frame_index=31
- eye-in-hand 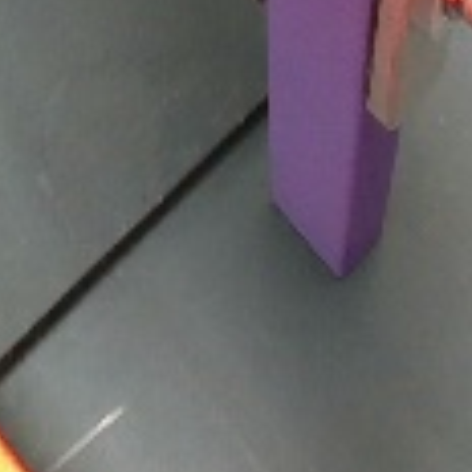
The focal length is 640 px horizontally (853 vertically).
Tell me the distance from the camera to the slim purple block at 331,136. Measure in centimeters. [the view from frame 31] 15.3 cm
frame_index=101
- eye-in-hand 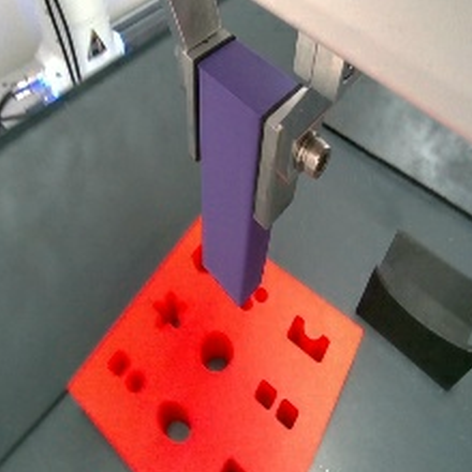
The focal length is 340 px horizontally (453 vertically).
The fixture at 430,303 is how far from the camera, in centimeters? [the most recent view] 44.9 cm
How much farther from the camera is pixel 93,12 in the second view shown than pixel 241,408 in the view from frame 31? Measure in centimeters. 34.1 cm
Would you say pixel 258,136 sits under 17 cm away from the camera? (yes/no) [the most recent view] Yes
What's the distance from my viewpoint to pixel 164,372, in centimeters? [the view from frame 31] 18.5 cm
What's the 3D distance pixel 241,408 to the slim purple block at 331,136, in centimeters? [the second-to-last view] 6.2 cm
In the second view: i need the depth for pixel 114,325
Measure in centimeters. 41.6 cm
